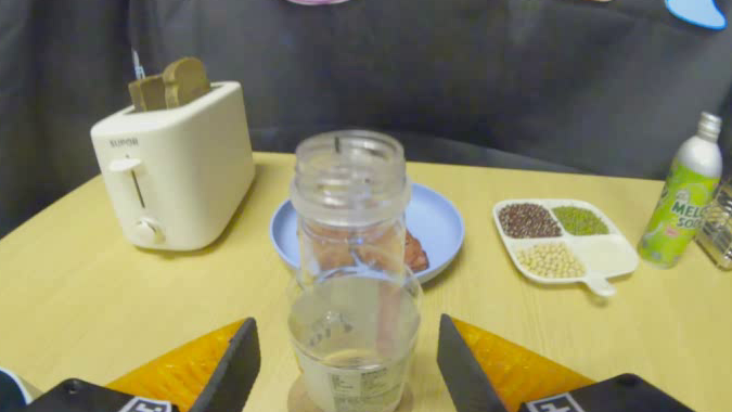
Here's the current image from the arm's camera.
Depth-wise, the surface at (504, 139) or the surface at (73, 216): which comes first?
The surface at (73, 216).
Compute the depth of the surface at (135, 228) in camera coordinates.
Around 35 cm.
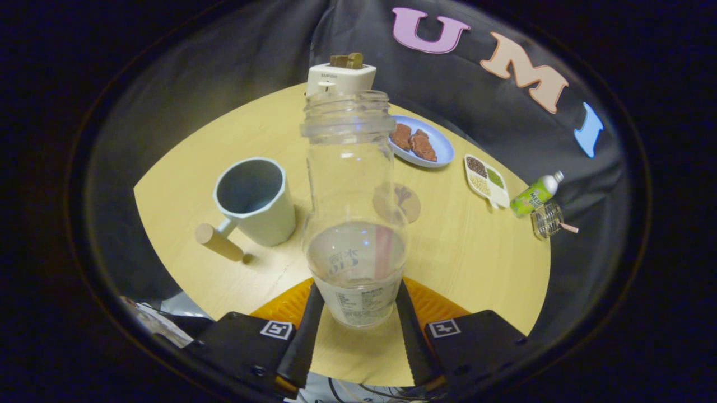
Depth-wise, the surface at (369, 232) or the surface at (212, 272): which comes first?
The surface at (369, 232).
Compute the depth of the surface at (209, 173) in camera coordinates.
Around 29 cm.
